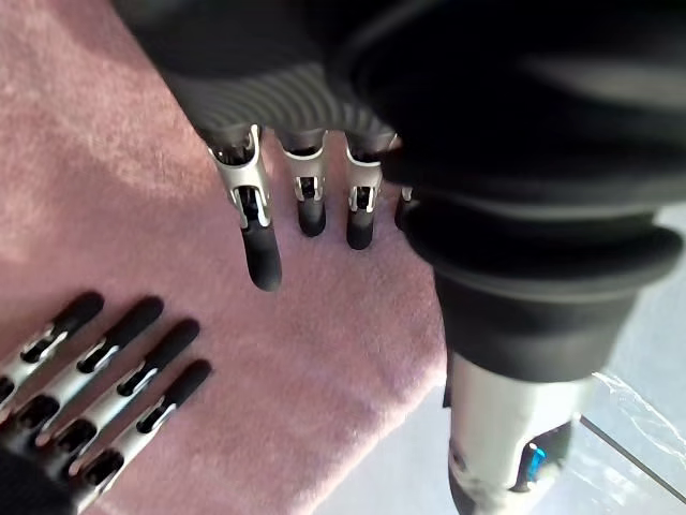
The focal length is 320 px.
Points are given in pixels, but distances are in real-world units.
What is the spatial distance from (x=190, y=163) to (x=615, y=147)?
0.181m

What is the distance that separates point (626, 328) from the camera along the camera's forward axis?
0.788 ft

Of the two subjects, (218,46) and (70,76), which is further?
(70,76)

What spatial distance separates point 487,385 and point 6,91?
0.906 ft

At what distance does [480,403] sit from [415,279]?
0.340 ft

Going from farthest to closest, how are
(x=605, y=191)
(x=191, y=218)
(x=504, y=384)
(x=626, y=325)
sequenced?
(x=626, y=325) → (x=191, y=218) → (x=504, y=384) → (x=605, y=191)

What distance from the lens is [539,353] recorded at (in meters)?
0.063

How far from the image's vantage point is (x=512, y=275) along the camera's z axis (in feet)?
0.182

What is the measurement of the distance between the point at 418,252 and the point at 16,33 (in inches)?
9.94

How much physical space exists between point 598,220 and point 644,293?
0.245 meters

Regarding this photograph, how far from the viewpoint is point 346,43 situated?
2.12 inches

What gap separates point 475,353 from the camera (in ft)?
0.232

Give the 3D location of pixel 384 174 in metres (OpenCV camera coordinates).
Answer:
(0.007, -0.020, 0.070)

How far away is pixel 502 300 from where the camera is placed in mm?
61

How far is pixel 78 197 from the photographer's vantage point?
0.583 ft

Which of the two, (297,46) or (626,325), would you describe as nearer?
(297,46)

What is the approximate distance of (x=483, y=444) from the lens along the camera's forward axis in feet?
0.269

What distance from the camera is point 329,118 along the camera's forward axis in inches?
3.16

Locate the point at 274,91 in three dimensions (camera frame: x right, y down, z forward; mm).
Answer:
(-16, -37, 68)

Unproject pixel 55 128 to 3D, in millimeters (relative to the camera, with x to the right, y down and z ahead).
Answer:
(-167, -79, 182)

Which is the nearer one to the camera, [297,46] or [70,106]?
[297,46]

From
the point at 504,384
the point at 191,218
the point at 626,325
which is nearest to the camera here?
the point at 504,384
